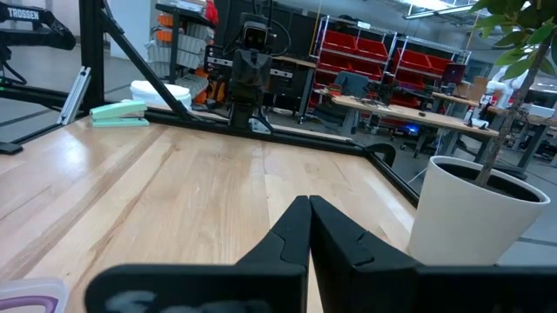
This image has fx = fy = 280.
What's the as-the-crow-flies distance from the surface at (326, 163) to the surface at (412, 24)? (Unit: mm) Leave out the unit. 5211
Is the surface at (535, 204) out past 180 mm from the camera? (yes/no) yes
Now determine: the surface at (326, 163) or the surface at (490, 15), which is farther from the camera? surface at (326, 163)
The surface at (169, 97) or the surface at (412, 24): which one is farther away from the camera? surface at (412, 24)
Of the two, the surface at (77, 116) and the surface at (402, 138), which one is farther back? surface at (402, 138)
